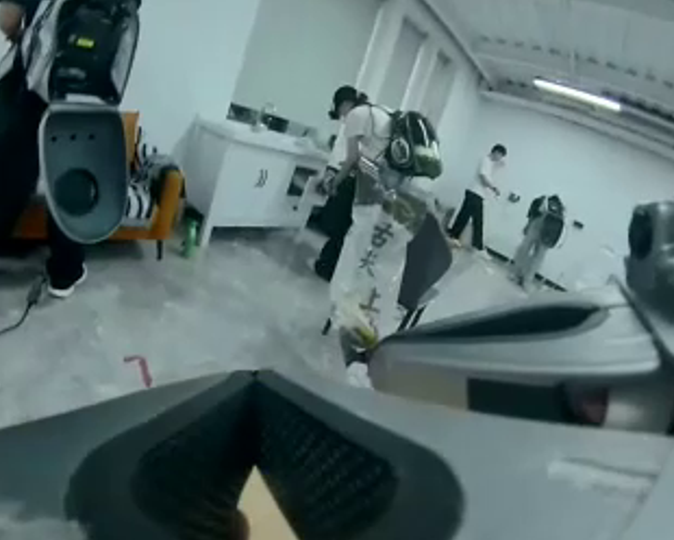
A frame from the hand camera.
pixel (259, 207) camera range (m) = 2.22
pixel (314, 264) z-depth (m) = 2.47
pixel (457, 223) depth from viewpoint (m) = 5.08
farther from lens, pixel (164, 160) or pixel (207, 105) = pixel (207, 105)
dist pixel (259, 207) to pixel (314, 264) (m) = 0.59
